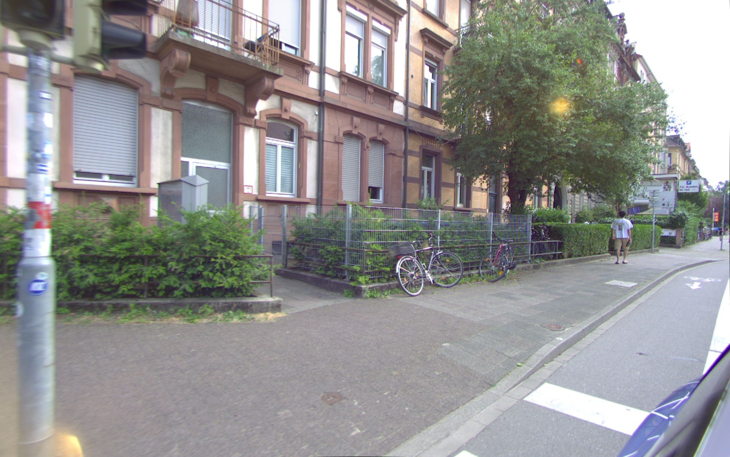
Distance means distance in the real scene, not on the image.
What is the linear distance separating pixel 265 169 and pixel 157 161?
2.71 meters

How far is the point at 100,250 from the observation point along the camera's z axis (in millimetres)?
4983

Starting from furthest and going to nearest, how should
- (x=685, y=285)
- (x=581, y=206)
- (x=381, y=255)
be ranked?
(x=581, y=206) > (x=685, y=285) > (x=381, y=255)

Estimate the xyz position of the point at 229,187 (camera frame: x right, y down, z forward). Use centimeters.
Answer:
(-327, -90, 948)

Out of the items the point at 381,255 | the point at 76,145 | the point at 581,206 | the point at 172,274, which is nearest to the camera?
the point at 172,274

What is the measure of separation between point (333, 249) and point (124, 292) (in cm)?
340

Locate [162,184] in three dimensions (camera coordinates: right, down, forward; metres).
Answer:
(-3.91, -0.74, 7.46)

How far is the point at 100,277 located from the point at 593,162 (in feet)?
41.0

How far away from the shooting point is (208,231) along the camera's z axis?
546cm

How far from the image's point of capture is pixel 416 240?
733 cm

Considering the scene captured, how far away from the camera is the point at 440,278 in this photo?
7560mm

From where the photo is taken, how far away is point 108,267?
4.98 meters

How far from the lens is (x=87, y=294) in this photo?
5198 millimetres

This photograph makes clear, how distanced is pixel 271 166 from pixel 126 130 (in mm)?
3536

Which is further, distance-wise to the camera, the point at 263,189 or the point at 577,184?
the point at 577,184

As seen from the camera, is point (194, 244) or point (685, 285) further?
point (685, 285)

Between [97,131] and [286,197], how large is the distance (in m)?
4.37

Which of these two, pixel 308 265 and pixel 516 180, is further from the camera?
pixel 516 180

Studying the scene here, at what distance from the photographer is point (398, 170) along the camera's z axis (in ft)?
44.1

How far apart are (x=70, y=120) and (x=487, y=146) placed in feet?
33.1

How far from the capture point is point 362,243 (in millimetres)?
6726

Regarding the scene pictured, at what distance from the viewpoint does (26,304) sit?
15.7ft

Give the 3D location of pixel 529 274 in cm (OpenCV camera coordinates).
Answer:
(418, 120, 933)
